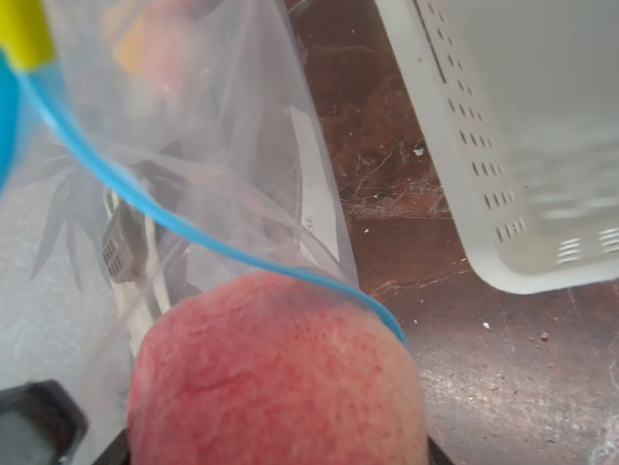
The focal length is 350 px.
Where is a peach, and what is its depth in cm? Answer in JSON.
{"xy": [278, 427], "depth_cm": 6.3}
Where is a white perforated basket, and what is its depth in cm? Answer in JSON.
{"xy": [607, 154], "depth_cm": 18.1}
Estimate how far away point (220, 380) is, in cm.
6.6
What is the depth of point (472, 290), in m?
0.23
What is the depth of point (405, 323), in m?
0.26
